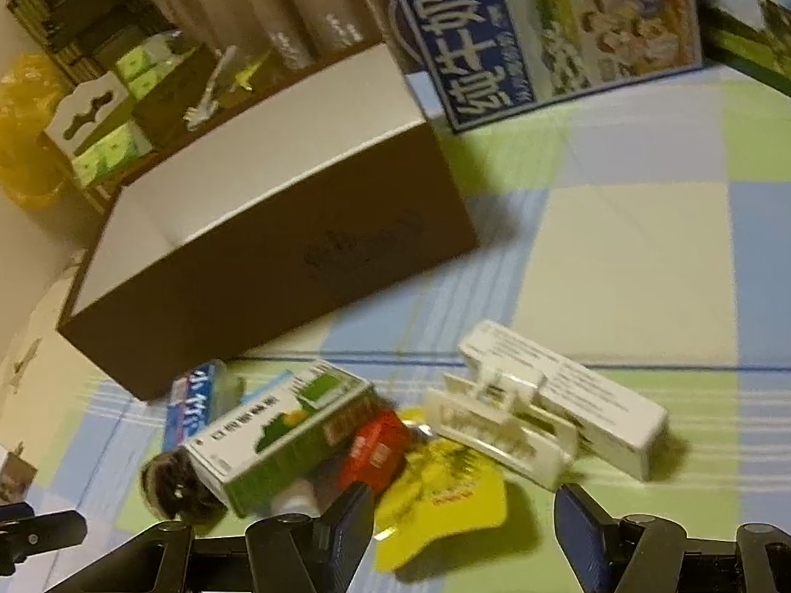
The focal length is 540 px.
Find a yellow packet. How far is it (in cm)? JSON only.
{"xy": [450, 489], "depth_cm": 27.0}
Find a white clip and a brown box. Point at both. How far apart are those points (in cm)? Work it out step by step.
White clip: pixel (491, 414), depth ≈ 26.3 cm
Brown box: pixel (318, 198), depth ≈ 33.9 cm
Offset in the image plane ≈ 17.3 cm
Depth offset = 33.9 − 26.3 = 7.6 cm
Distance = √(offset in the image plane² + depth offset²) = √(17.3² + 7.6²) = 18.9 cm
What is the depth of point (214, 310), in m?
0.384
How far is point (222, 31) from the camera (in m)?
1.506
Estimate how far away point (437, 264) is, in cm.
41.2
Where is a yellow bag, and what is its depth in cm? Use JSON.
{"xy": [20, 156], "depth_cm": 110.5}
